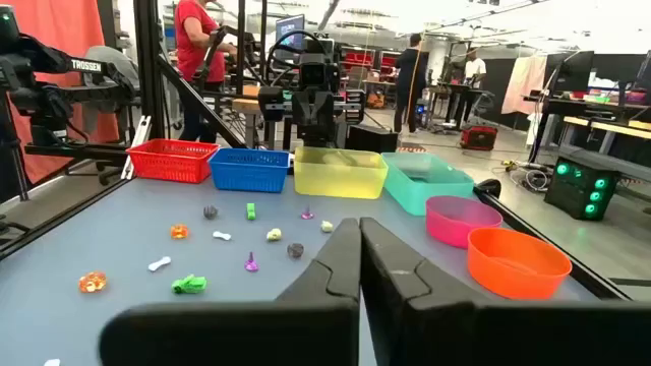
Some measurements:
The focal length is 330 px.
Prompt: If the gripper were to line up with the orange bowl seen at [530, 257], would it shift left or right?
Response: From what I can see, right.

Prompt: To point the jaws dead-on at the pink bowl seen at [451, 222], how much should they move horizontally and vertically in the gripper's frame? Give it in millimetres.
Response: Shift 176 millimetres to the right and 174 millimetres down.

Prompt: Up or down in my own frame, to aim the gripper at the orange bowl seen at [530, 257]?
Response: It's down in the gripper's frame.

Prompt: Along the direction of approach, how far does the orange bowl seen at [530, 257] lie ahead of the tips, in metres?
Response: I'd say 0.289 metres.

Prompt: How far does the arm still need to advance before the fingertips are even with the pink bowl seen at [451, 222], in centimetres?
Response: 34.2 centimetres forward.

